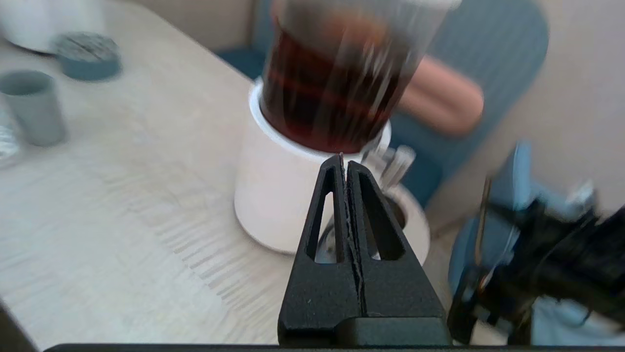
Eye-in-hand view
Prompt: Report the depth value at the tap at 398,164. Measure in inches. Reply in plain English.
Response: Maybe 15.5 inches.

Prompt: Is point 140,76 further away from the camera than point 174,205?
Response: yep

Prompt: i need the depth for point 112,15
Measure in inches. Reply in plain English.
Response: Close to 37.8 inches.

Prompt: Which one is farther, camera-wise: point 198,70 or point 254,195? Reply in plain English.
Response: Point 198,70 is further away.

Prompt: Which is closer to the camera if you compare point 456,252 and point 144,151? Reply in plain English.
Response: The nearer one is point 144,151.

Prompt: How far is the tap at 398,164 located from point 112,15 in inches? Reply in plain English.
Response: Close to 40.7 inches.

